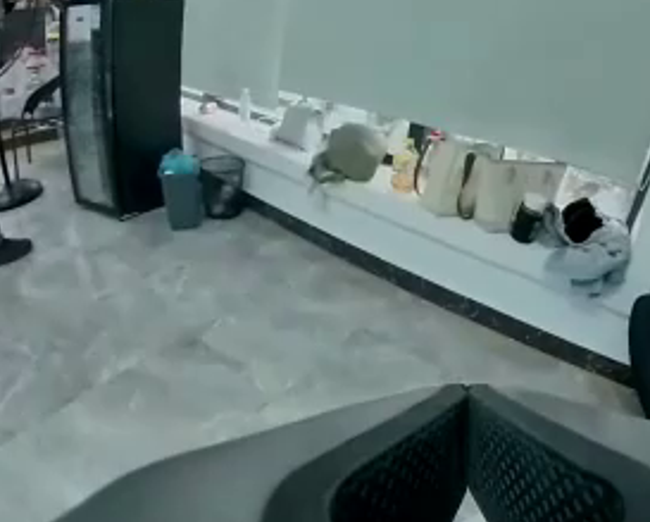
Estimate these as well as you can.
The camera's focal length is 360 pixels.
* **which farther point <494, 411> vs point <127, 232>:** Point <127, 232>.
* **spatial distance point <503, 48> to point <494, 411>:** 50.9 in.
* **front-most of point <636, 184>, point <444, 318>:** Point <636, 184>.
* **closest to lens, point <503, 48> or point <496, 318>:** Point <503, 48>.
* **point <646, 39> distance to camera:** 25.6 in.
